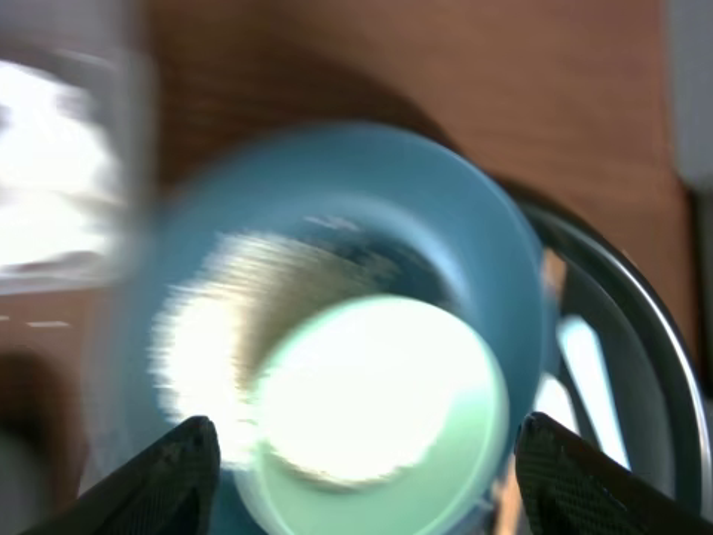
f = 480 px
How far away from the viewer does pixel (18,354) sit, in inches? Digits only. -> 9.0
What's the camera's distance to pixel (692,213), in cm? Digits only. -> 32.1
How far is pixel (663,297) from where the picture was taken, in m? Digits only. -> 0.315
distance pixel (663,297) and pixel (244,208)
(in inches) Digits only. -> 10.9
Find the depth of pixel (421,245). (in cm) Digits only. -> 25.5
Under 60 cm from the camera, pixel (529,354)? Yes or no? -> yes
